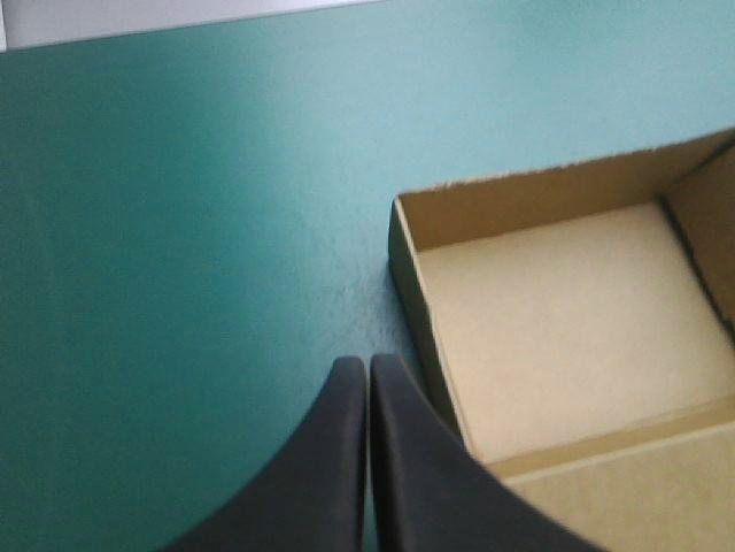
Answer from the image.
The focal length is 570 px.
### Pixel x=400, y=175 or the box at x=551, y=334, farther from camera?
Pixel x=400, y=175

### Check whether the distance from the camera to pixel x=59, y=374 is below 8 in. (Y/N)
N

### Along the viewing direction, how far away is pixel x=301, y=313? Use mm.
464 mm

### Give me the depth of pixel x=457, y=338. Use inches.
17.7 in

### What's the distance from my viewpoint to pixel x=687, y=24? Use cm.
59.0 cm

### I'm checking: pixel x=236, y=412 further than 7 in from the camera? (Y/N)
Y

